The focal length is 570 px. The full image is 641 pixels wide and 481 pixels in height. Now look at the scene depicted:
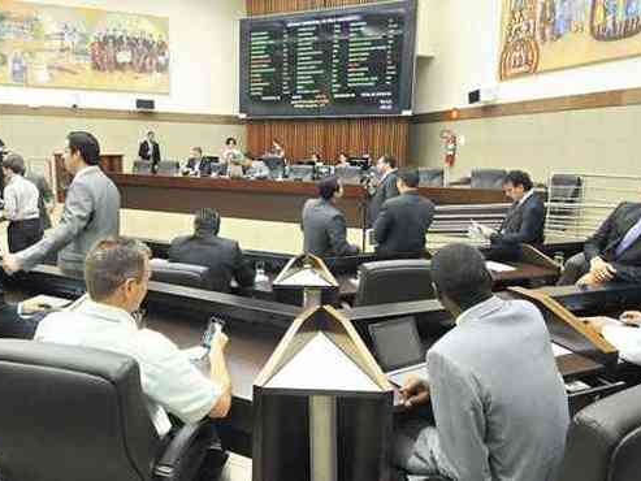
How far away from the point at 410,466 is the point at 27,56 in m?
11.8

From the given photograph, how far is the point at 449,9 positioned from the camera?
1141 cm

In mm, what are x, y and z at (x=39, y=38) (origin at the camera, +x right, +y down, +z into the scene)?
(-5608, -4042, 10999)

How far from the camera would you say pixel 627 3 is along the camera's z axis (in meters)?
7.21

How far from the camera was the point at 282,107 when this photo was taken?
41.8 ft

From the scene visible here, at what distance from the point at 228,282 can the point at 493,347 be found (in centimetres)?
210

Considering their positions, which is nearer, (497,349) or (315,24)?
(497,349)

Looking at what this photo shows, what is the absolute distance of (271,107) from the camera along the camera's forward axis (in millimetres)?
12850

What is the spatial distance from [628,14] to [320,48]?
6324mm

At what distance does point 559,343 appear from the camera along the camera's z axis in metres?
2.23

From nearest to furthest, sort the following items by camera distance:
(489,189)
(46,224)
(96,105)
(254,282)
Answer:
1. (254,282)
2. (46,224)
3. (489,189)
4. (96,105)

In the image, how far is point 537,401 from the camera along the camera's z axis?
1.51 meters

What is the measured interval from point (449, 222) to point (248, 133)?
7562 millimetres

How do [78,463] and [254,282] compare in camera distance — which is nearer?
[78,463]

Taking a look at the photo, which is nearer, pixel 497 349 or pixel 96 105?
pixel 497 349

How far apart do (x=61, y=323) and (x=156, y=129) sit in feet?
39.1

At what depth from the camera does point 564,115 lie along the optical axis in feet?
27.7

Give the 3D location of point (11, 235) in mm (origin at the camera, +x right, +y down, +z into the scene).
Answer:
(-2827, -42, 5012)

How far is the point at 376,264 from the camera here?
2970 mm

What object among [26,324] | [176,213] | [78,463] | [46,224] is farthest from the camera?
[176,213]

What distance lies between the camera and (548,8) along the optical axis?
8500 mm

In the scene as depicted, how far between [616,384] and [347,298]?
5.16 feet

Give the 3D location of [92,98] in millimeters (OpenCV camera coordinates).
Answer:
(-4856, -3041, 11843)
